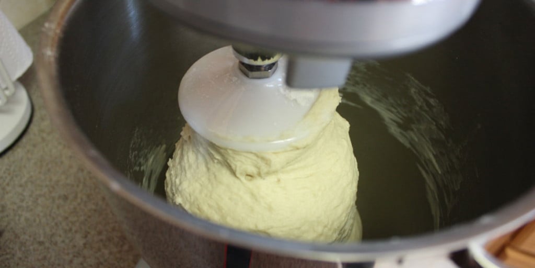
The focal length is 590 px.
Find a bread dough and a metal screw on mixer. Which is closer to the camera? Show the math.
Bread dough: pixel (274, 182), depth ≈ 40.5 cm
Metal screw on mixer: pixel (255, 61), depth ≈ 36.0 cm
Comparison: 36.0 < 40.5
Closer to the camera: metal screw on mixer
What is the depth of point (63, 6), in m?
0.34
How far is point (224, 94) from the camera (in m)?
0.39
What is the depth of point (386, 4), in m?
0.24
